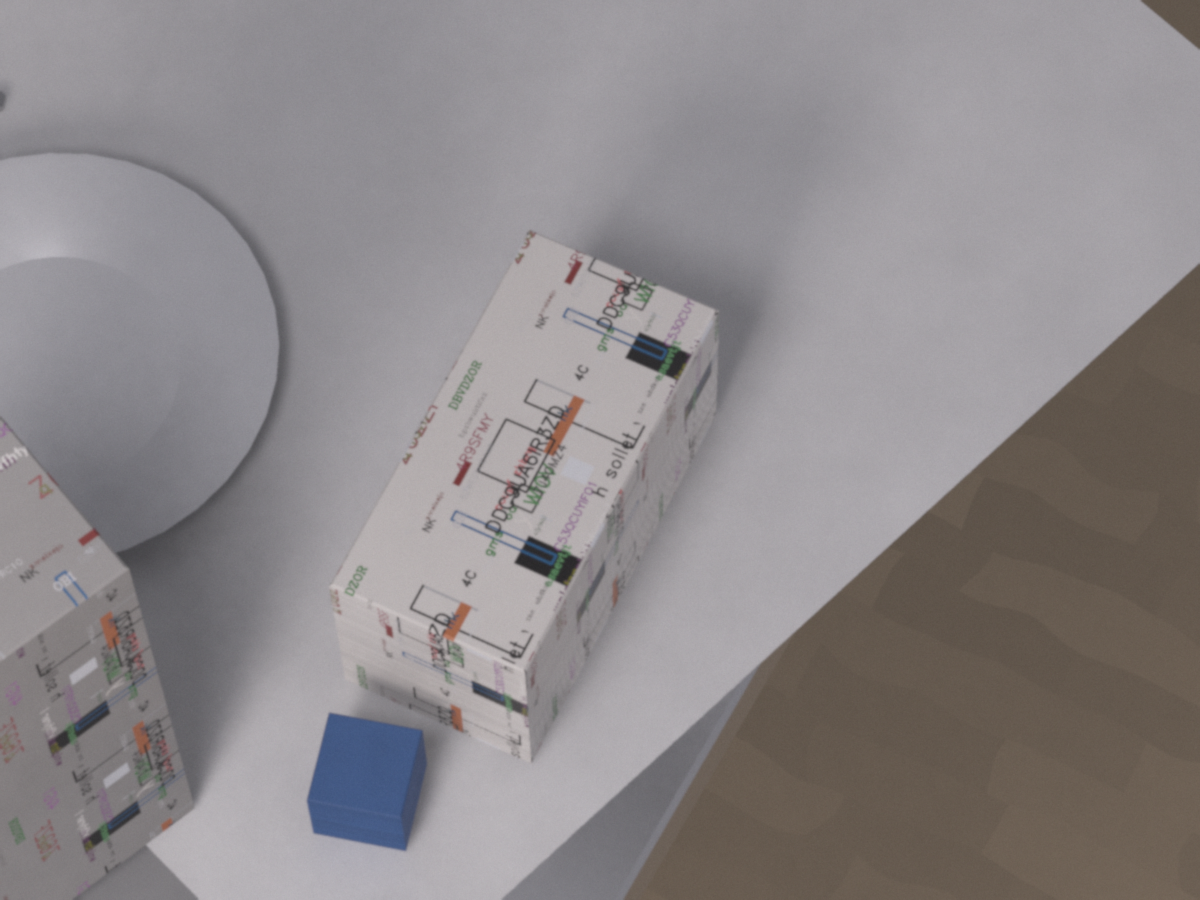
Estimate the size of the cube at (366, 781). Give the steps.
Actual size ≈ 3.8 cm
Edge pixels: (355, 841), (378, 722)
Size in pixels = √((378 − 355)² + (841 − 722)²) = 121 px
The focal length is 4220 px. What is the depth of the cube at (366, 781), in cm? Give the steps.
Depth = focal length × actual size / size in pixels = 4220 × 3.8 / 121 = 132.5 cm
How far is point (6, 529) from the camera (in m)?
1.11
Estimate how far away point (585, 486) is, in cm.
123.3
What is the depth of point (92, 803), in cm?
121.1
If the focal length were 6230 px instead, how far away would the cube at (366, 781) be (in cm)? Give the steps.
Depth = focal length × actual size / size in pixels = 6230 × 3.8 / 121 = 195.7 cm
